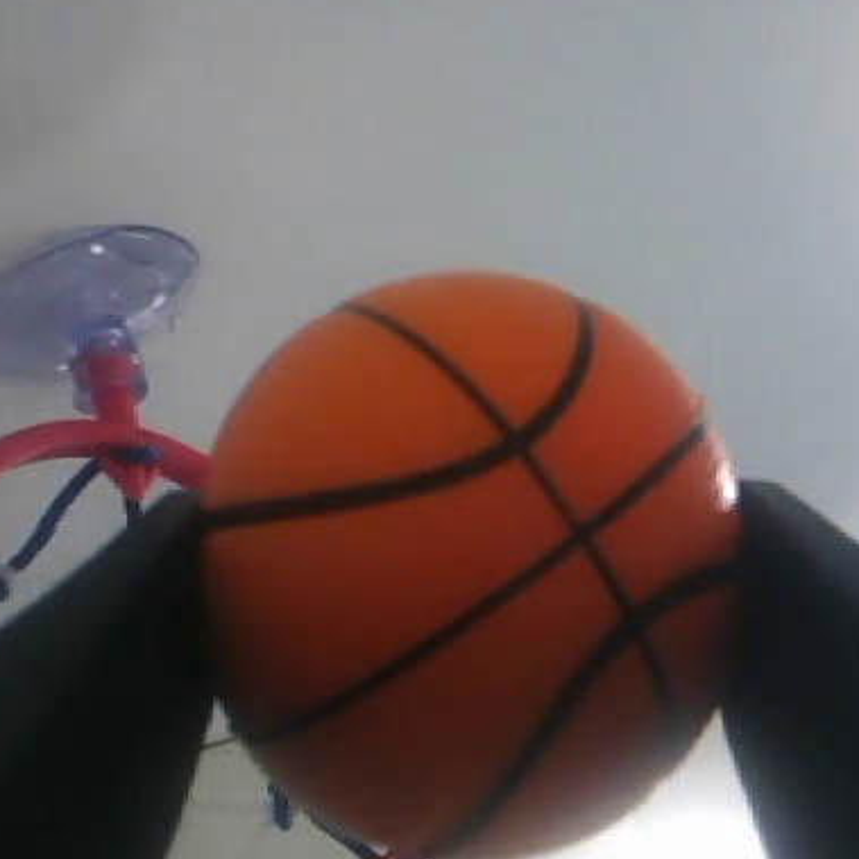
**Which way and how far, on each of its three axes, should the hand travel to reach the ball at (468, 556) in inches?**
Left by 0.1 in, up by 0.9 in and back by 1.0 in.

